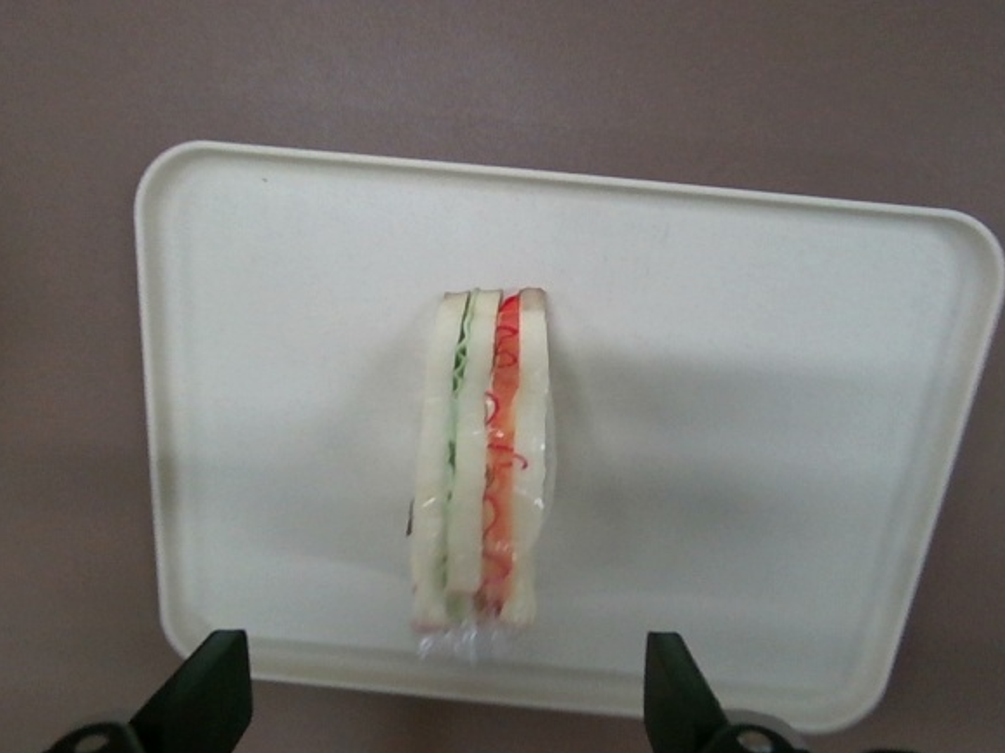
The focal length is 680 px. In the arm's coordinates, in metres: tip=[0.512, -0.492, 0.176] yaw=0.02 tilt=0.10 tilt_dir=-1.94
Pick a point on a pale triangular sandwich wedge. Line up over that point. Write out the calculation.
Pale triangular sandwich wedge: at (478, 462)
Where the gripper would land: (477, 506)
Error right in the image ≈ 0.000 m
Error up in the image ≈ 0.013 m
Image right, in the arm's axes = (cos(yaw), sin(yaw)) = (cos(0.02), sin(0.02)) = (1.000, 0.020)
Image up, in the arm's axes = (-sin(yaw), cos(yaw)) = (-0.020, 1.000)
Move = error right × image right + error up × image up = 0.000 × (1.000, 0.020) + 0.013 × (-0.020, 1.000) = (0.000, 0.013) m
New position = tip + move = (0.512, -0.492) + (0.000, 0.013) = (0.512, -0.479) m
Distance to move = √(0.000² + 0.013²) = 0.013 m
Lined up before moving (within 0.02 m)? 0.013 < 0.02, so yes
